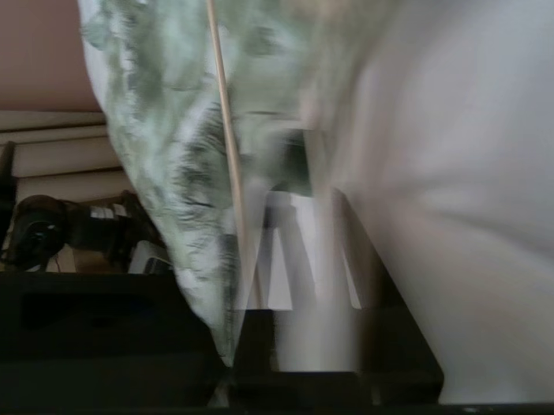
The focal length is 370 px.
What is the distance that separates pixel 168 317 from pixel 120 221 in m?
0.329

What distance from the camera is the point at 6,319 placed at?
36.4 cm

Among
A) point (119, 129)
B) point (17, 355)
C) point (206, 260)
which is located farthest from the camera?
point (119, 129)

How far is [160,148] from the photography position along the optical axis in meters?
0.301

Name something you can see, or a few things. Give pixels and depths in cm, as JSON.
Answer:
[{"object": "shirt", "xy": [168, 114], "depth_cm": 29.7}]

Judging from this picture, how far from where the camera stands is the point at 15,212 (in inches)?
24.76

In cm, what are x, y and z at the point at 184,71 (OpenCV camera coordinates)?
(-6.5, -9.6, 26.2)

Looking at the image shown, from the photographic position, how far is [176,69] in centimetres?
27.4

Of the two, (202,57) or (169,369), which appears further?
(169,369)

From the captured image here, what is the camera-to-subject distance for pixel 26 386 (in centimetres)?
33.8

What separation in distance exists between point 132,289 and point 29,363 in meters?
0.153

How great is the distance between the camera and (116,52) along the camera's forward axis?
1.558 feet

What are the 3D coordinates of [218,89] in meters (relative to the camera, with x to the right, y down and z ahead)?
(-0.032, -0.065, 0.202)

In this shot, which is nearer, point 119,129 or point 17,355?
point 17,355

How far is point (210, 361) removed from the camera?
0.426m

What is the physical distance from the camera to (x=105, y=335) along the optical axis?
1.293 ft

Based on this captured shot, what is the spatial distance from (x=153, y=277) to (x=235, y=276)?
1.039 ft

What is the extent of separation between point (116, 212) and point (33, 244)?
148 mm
